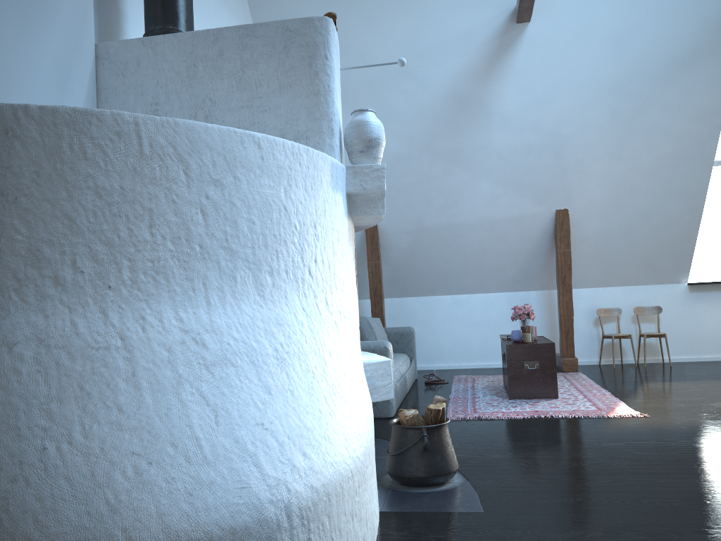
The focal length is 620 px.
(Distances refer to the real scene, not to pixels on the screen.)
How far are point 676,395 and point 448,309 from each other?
10.5 feet

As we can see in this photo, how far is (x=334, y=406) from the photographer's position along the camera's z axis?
223 centimetres

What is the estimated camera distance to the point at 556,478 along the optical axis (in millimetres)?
3188

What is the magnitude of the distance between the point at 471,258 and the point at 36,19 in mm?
5791

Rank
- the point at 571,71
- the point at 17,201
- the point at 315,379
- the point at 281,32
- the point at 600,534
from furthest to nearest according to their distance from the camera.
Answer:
the point at 571,71, the point at 281,32, the point at 600,534, the point at 315,379, the point at 17,201

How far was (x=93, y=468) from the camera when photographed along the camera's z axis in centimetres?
160

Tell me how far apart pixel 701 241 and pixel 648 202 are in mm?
17500

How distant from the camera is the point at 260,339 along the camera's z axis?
2098mm

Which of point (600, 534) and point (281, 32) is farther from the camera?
point (281, 32)

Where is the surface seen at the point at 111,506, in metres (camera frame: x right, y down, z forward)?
(-0.62, 0.58, 1.55)

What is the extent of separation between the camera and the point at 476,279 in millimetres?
7888

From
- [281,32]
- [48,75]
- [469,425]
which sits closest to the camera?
[48,75]

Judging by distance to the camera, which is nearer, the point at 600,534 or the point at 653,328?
the point at 600,534

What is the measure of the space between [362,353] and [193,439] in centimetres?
186

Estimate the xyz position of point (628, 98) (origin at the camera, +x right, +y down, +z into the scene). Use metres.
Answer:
(2.69, -1.73, 6.26)

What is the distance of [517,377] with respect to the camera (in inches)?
219

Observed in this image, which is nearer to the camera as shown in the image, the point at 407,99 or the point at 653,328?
the point at 407,99

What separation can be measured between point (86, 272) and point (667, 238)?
22.8ft

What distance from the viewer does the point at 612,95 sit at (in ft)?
20.5

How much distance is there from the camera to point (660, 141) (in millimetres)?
6513

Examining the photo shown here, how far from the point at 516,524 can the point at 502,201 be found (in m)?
5.01

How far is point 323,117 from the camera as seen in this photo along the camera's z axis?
2921 mm

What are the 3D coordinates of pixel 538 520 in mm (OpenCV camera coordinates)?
(751, 1050, 2628)
